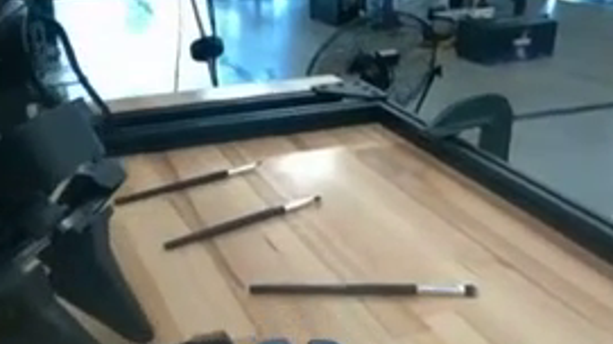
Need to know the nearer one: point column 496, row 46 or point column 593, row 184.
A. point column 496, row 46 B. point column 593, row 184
B
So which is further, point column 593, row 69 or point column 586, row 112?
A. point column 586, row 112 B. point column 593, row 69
B
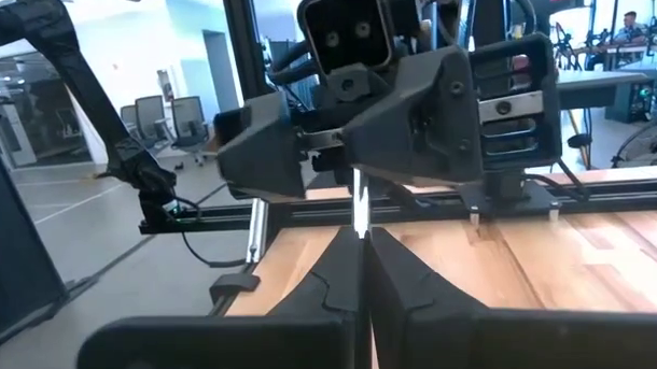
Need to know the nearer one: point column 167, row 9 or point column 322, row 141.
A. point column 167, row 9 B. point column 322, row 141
B
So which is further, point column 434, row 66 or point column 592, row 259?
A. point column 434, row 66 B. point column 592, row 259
B
